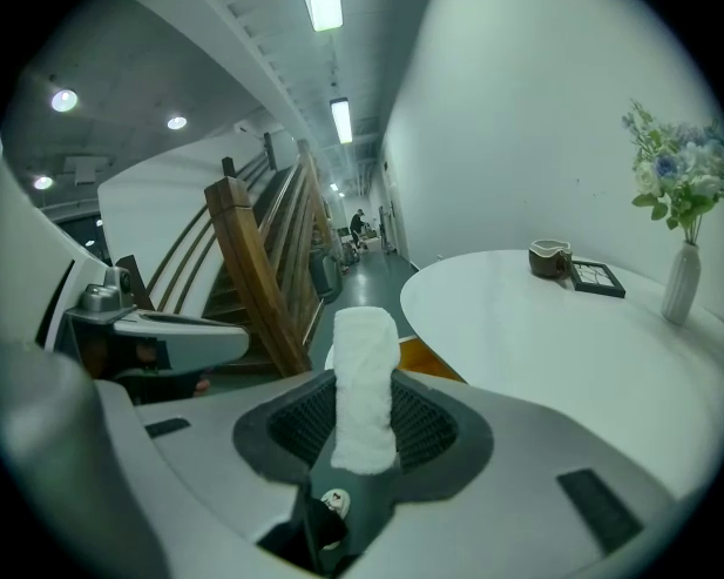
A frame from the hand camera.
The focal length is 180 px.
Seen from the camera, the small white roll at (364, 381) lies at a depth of 0.094 meters.
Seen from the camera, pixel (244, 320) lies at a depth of 1.570 meters.
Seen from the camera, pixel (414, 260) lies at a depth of 2.496 meters.
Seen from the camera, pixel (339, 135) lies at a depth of 2.093 meters.
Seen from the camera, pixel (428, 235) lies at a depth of 1.714 meters.
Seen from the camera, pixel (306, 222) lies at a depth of 2.096 meters.
